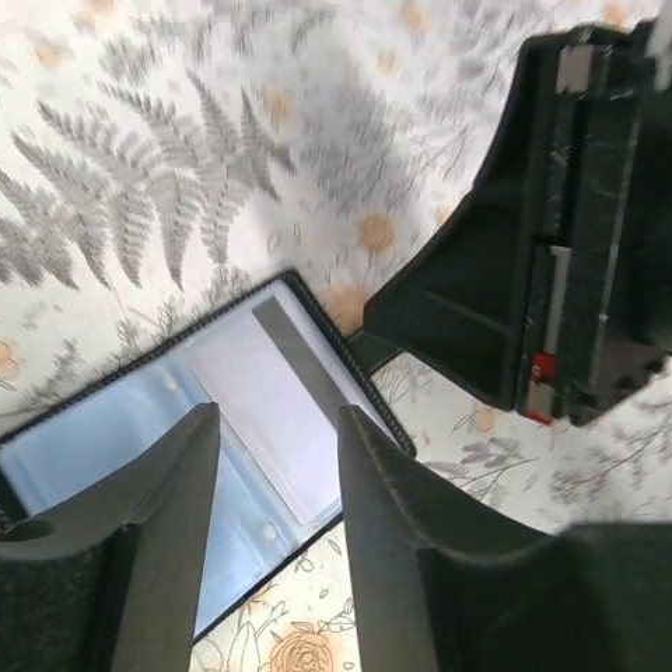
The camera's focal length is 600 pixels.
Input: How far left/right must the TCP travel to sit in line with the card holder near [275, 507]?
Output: Left: 0.004 m
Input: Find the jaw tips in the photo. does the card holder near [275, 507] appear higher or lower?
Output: Lower
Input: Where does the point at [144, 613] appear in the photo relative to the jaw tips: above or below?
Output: Below
